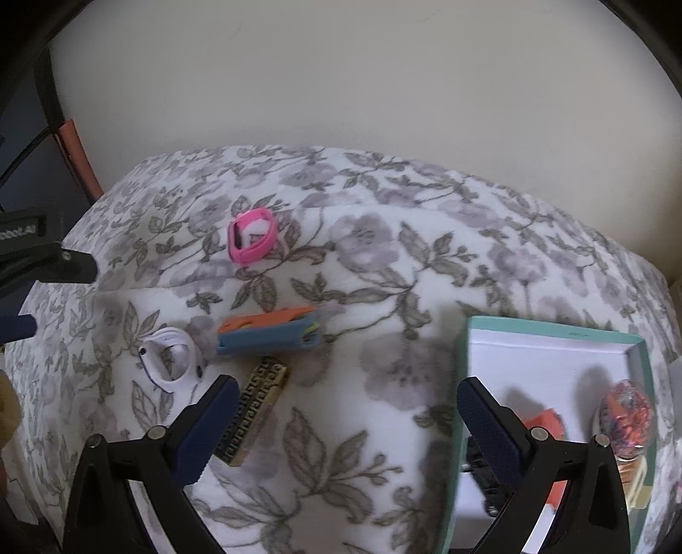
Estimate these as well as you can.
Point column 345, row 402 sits 16 cm from the camera.
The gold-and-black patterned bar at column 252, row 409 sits 15 cm from the camera.
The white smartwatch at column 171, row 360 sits 18 cm from the camera.
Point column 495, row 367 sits 17 cm from the camera.
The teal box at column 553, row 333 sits 16 cm from the camera.
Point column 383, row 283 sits 21 cm from the camera.
